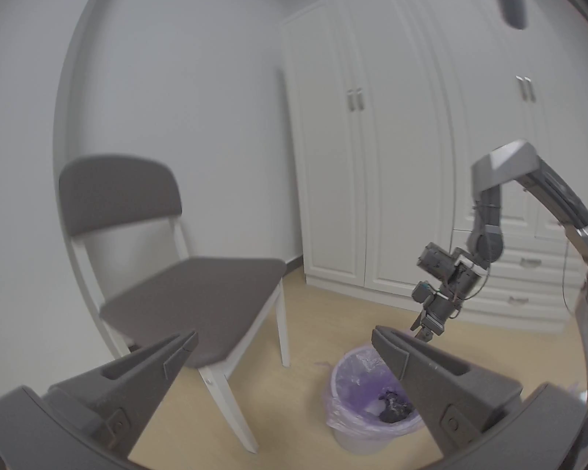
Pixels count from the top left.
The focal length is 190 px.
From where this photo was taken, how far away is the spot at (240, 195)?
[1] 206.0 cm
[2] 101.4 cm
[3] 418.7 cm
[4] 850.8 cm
[2]
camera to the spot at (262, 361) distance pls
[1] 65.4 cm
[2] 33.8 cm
[1]
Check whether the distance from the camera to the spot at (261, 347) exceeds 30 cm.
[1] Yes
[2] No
[1]
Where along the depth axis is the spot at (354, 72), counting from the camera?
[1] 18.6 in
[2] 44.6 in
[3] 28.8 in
[3]
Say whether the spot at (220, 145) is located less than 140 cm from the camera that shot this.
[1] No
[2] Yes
[2]
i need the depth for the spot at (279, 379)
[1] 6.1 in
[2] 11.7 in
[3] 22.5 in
[3]
